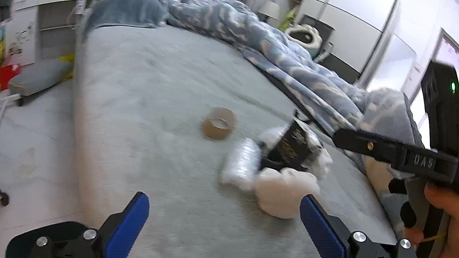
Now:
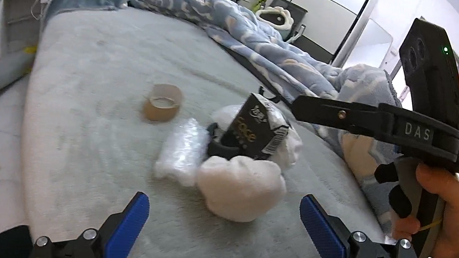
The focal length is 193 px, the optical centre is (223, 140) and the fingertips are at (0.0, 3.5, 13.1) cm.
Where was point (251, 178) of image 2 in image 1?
[297, 184]
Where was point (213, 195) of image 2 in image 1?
[266, 198]
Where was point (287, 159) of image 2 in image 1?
[319, 173]
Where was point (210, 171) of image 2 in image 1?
[267, 178]
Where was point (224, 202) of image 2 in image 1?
[274, 203]
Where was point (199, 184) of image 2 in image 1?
[256, 189]
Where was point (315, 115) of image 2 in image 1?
[349, 144]
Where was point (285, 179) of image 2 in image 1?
[319, 187]
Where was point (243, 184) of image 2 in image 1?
[291, 189]
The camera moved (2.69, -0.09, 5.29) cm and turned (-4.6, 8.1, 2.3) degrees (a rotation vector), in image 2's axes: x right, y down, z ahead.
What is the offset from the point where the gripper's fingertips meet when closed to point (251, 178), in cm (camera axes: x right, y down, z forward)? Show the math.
In image 1: (297, 184)
Lens distortion: too large to triangulate
Estimated depth ≈ 12.4 cm
Right of the camera = (x − centre x) × depth / focal length = (251 − 223) × 12.4 / 193 = 1.8 cm
Down from the camera = (y − centre y) × depth / focal length = (178 − 140) × 12.4 / 193 = 2.4 cm
Offset = (right, down, depth) − fingertips = (1.8, 2.4, 12.4) − (0.0, 3.5, 13.1) = (1.8, -1.1, -0.7) cm
Between the fingers? maybe
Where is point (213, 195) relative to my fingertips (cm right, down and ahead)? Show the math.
In image 1: (266, 198)
Lens distortion: too large to triangulate
Estimated depth ≈ 13.5 cm
Right of the camera ≈ -0.7 cm
Down from the camera ≈ 4.0 cm
Offset = (right, down, depth) − fingertips = (-0.7, 4.0, 13.5) − (0.0, 3.5, 13.1) = (-0.7, 0.5, 0.4) cm
Between the fingers? yes
